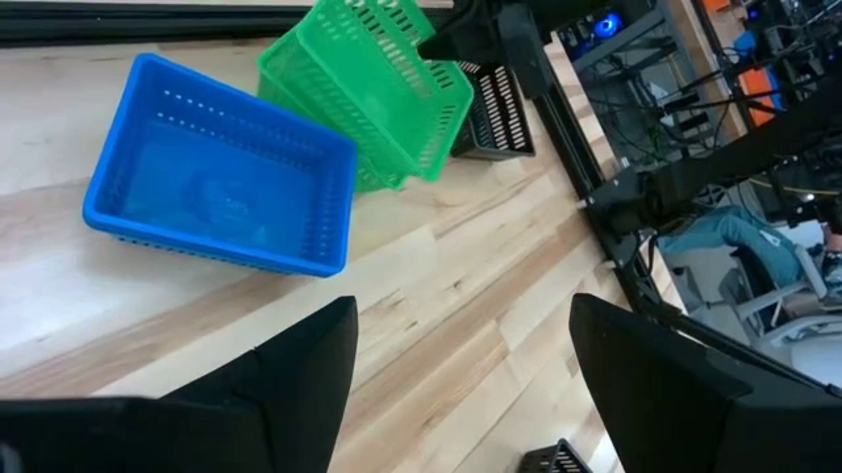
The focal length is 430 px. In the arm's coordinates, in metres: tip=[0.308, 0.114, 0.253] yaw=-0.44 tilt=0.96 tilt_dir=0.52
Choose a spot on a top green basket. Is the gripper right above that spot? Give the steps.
Top green basket: pixel (340, 59)
Spot straight below the gripper: (202, 377)
Error right in the image ≈ 0.054 m
Error up in the image ≈ 0.282 m
Image right, in the arm's axes = (cos(yaw), sin(yaw)) = (cos(-0.44), sin(-0.44)) = (0.905, -0.426)
Image up, in the arm's axes = (-sin(yaw), cos(yaw)) = (0.426, 0.905)
Move = error right × image right + error up × image up = 0.054 × (0.905, -0.426) + 0.282 × (0.426, 0.905) = (0.169, 0.232) m
New position = tip + move = (0.308, 0.114) + (0.169, 0.232) = (0.477, 0.346) m
Distance to move = √(0.169² + 0.232²) = 0.287 m
Lined up (within 0.02 m)? 0.287 ≥ 0.02, so no
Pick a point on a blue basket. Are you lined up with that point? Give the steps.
Blue basket: pixel (224, 179)
Spot straight below the gripper: (202, 377)
Error right in the image ≈ -0.015 m (measured in the arm's xy plane; from this camera angle, the point appears right of the landing spot)
Error up in the image ≈ 0.145 m
Image right, in the arm's axes = (cos(yaw), sin(yaw)) = (cos(-0.44), sin(-0.44)) = (0.905, -0.426)
Image up, in the arm's axes = (-sin(yaw), cos(yaw)) = (0.426, 0.905)
Move = error right × image right + error up × image up = -0.015 × (0.905, -0.426) + 0.145 × (0.426, 0.905) = (0.048, 0.138) m
New position = tip + move = (0.308, 0.114) + (0.048, 0.138) = (0.356, 0.252) m
Distance to move = √(0.048² + 0.138²) = 0.146 m
Lined up (within 0.02 m)? 0.146 ≥ 0.02, so no
